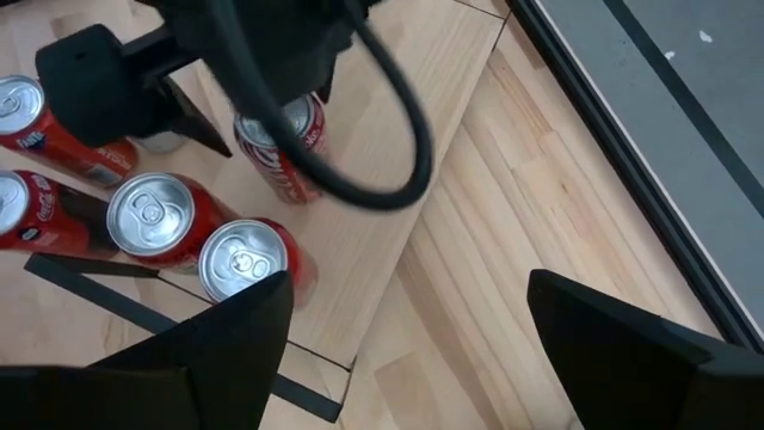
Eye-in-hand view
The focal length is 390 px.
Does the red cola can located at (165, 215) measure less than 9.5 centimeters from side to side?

Yes.

